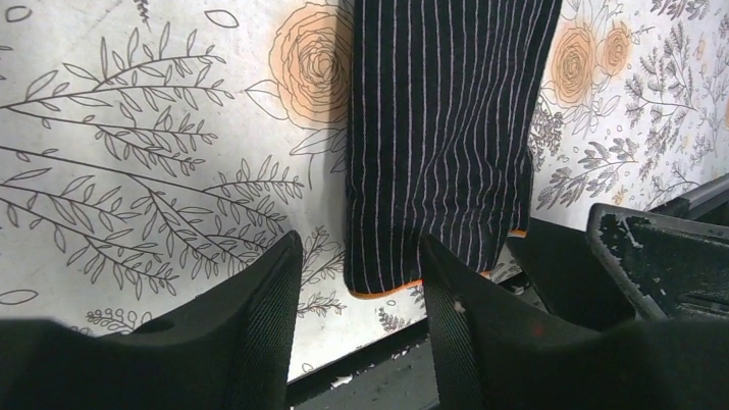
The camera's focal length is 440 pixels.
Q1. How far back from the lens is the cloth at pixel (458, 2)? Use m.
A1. 0.161m

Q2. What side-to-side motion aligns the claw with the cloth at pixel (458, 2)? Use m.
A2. 0.035m to the right

